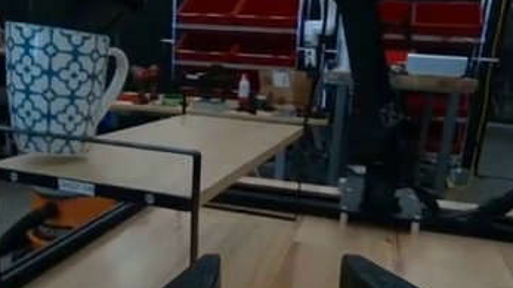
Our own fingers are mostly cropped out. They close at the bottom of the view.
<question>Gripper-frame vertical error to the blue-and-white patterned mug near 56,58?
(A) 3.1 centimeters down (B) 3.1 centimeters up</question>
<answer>(B) 3.1 centimeters up</answer>
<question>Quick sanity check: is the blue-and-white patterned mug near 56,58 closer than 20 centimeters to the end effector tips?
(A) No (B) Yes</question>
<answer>(A) No</answer>
